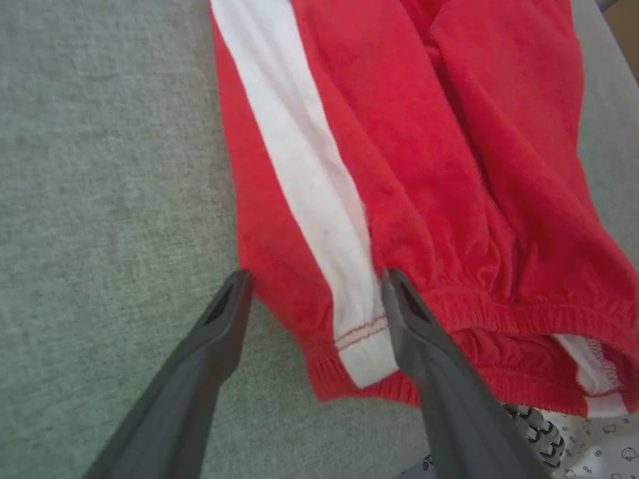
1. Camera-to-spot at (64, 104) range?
0.099 metres
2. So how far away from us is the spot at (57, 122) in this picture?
0.097 metres
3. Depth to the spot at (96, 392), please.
0.095 metres
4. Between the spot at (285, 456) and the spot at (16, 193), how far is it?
0.117 metres
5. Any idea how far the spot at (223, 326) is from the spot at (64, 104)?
0.084 metres
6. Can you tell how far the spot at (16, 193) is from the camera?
0.091 metres
